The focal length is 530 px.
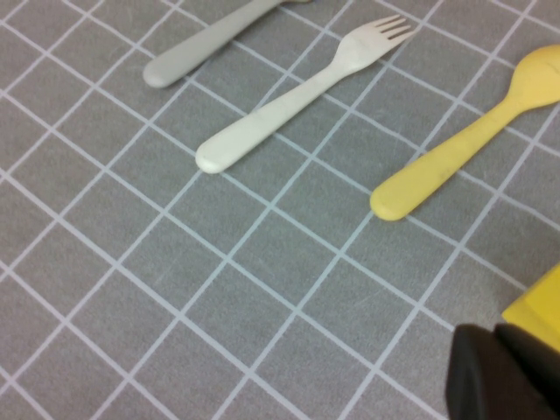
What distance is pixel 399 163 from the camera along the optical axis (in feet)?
0.99

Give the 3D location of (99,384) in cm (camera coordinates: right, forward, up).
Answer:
(-9.1, 27.1, -8.2)

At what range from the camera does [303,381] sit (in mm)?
262

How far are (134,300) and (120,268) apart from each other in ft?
0.07

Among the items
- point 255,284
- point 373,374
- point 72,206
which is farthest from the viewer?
point 72,206

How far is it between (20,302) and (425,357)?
0.708 feet

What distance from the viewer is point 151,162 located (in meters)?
0.32

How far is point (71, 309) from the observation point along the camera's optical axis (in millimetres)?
288

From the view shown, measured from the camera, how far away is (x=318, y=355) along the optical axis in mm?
266

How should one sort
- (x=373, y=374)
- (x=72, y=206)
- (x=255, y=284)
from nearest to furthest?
1. (x=373, y=374)
2. (x=255, y=284)
3. (x=72, y=206)

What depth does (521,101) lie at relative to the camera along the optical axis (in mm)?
301

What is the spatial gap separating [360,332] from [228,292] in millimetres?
71

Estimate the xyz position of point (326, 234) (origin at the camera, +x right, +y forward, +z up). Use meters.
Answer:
(0.027, 0.289, -0.006)

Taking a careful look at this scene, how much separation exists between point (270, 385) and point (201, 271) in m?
0.07

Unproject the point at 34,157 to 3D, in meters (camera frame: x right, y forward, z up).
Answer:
(-0.148, 0.326, 0.039)

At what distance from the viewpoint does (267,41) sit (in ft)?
1.12

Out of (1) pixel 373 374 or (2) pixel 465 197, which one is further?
(2) pixel 465 197

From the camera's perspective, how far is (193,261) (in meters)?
0.29

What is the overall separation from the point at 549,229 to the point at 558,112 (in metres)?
0.07

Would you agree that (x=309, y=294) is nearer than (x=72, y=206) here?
Yes

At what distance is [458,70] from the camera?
1.053 feet

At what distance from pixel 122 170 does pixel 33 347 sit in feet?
0.36

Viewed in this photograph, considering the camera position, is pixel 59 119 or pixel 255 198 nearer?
pixel 255 198
